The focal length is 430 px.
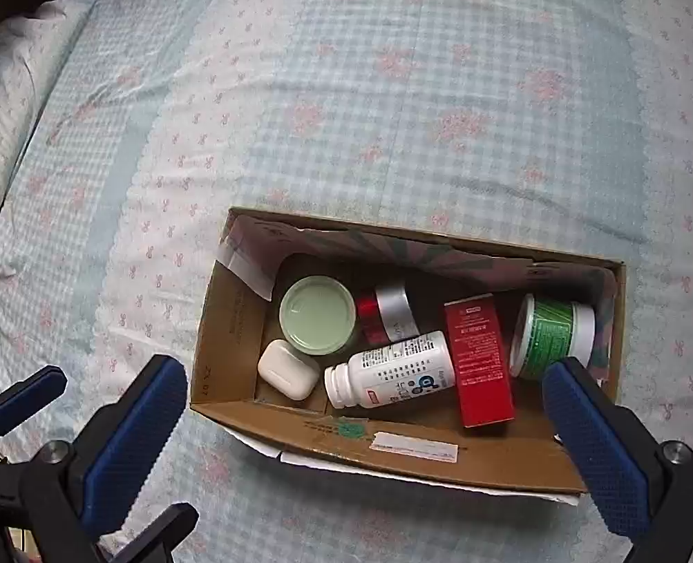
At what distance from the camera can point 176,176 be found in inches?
19.45

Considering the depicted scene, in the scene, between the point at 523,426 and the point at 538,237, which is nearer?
the point at 523,426

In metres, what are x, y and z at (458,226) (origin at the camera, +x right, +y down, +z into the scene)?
(0.105, -0.051, 0.387)

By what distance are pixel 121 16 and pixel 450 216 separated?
0.740 metres

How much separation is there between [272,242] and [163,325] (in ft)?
0.601

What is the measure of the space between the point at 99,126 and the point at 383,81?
1.526 feet

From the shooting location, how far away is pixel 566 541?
1.004 feet

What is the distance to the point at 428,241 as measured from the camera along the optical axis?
30.6cm

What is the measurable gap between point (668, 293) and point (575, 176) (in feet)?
0.490

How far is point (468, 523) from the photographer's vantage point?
0.337 meters

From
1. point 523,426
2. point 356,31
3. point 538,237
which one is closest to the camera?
point 523,426

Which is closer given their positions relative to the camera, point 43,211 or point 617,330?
point 617,330

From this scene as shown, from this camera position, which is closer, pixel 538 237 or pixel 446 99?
pixel 538 237

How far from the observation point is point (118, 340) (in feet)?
1.568

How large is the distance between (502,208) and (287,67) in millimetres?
314

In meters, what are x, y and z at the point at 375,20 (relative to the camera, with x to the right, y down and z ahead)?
(0.034, -0.321, 0.452)

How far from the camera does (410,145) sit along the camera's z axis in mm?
412

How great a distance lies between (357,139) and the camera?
1.411 ft

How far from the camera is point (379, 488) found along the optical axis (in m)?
0.367

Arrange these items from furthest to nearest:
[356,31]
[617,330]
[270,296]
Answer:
[356,31], [270,296], [617,330]

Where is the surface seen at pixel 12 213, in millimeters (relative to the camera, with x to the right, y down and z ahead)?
(-629, -109, 605)

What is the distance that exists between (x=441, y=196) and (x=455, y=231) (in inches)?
1.46

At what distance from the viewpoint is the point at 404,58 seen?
0.431m
